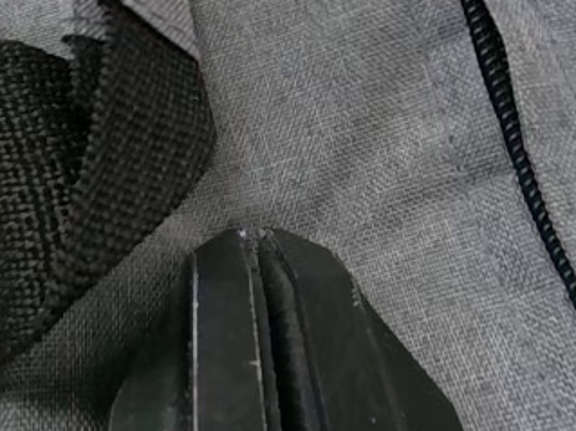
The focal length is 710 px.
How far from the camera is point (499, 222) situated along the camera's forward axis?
95mm

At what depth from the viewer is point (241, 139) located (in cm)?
10.1

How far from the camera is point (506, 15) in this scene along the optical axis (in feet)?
0.325

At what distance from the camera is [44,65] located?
8.3 centimetres

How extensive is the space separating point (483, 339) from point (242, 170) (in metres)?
0.038

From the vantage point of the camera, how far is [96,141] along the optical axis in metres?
0.075

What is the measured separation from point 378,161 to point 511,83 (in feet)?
0.065

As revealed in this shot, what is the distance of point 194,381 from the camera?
6.4 cm

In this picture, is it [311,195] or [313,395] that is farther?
[311,195]

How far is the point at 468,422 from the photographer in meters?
0.086

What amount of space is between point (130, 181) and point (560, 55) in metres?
0.059

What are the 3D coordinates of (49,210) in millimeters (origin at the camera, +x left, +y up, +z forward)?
(25, 1, 73)

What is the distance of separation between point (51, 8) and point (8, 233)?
0.122 ft

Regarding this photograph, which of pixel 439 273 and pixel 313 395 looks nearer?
pixel 313 395

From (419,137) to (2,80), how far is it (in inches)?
2.17

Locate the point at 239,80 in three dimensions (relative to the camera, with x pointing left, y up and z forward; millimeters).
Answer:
(7, 20, 104)

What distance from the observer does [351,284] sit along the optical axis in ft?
0.248

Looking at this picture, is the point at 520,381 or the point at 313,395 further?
the point at 520,381

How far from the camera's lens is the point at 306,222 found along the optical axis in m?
0.098

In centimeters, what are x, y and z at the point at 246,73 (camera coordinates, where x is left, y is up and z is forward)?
(0.6, 2.1, 10.4)
